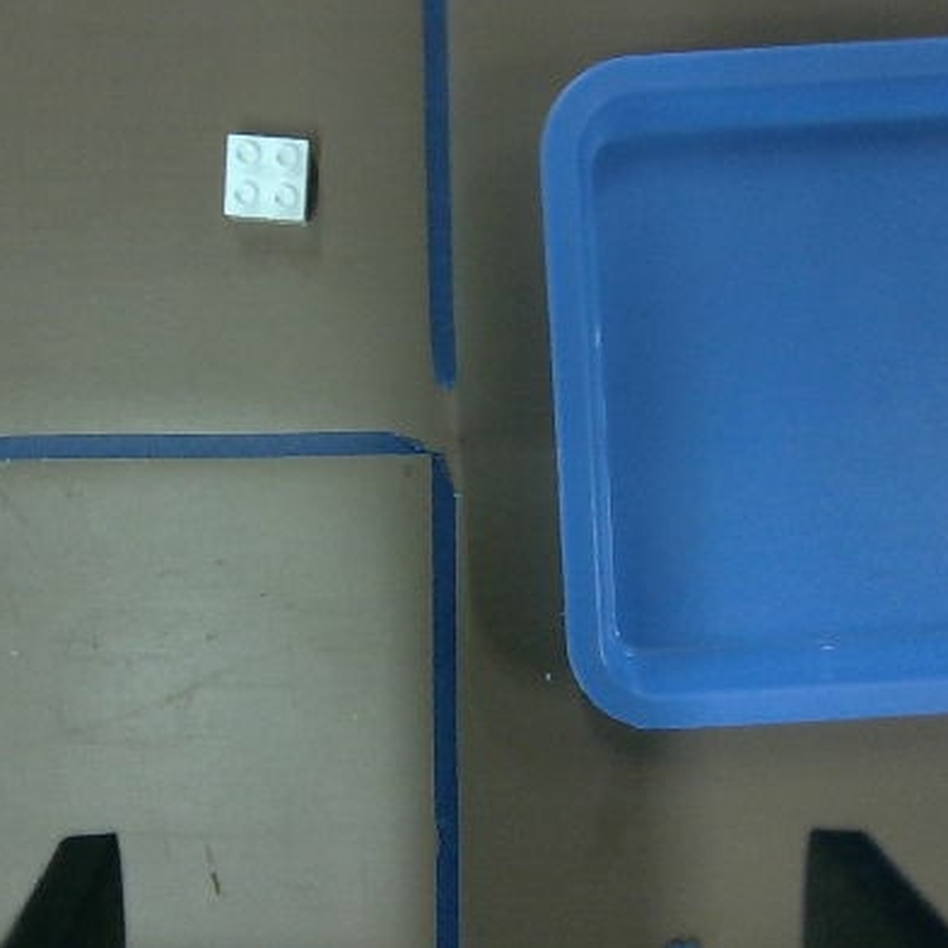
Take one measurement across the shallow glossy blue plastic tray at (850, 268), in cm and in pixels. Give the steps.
Physical size: about 26.8 cm
Edge pixels: (842, 47), (877, 714)
Size in pixels = sqrt((877 - 842)^2 + (714 - 47)^2) = 668 px
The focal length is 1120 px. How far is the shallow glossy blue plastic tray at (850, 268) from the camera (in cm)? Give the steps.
Distance from the camera = focal length * physical size / size in pixels = 1120 * 26.8 / 668 = 44.9 cm
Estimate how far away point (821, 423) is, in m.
0.476
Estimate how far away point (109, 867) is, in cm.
13.9
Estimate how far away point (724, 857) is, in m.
0.497
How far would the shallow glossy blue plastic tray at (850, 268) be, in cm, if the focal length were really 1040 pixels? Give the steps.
Distance from the camera = focal length * physical size / size in pixels = 1040 * 26.8 / 668 = 41.7 cm
